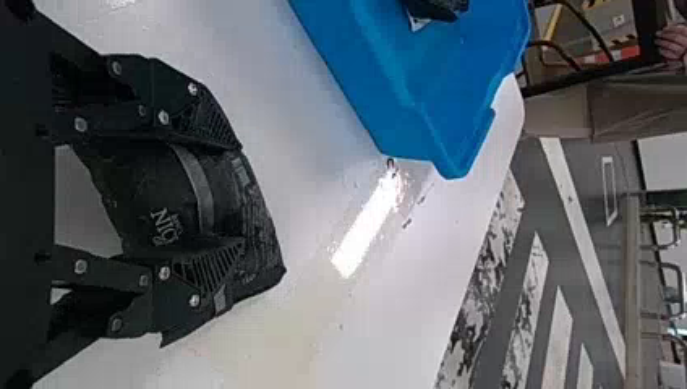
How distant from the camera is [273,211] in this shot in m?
0.222

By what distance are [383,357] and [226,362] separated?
0.136 metres

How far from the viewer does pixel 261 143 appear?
220 millimetres

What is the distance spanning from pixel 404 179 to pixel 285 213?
133 mm

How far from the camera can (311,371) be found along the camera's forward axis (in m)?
0.232

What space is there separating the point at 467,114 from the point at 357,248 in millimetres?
172

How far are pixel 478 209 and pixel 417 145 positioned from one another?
0.628 ft

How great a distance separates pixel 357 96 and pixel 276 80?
65 millimetres

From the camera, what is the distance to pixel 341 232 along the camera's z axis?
0.262 m

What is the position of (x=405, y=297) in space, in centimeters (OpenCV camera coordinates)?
(5.0, 9.2, 30.9)

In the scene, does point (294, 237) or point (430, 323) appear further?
point (430, 323)

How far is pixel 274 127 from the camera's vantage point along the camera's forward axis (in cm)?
22.8

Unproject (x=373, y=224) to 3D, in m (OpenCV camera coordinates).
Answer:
(0.020, 0.026, 0.287)

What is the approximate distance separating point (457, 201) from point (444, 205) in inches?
1.10

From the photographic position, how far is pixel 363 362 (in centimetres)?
26.5

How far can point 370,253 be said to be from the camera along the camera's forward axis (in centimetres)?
28.1

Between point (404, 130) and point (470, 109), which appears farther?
point (470, 109)

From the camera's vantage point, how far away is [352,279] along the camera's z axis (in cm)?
26.5

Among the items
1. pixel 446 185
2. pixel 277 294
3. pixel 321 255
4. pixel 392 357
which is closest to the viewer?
pixel 277 294

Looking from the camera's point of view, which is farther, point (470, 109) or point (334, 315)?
point (470, 109)

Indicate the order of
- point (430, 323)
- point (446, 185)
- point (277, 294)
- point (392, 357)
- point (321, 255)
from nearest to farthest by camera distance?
point (277, 294), point (321, 255), point (392, 357), point (430, 323), point (446, 185)

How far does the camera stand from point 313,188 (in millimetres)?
247

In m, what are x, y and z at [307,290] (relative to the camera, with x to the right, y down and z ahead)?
(-0.028, 0.066, 0.236)
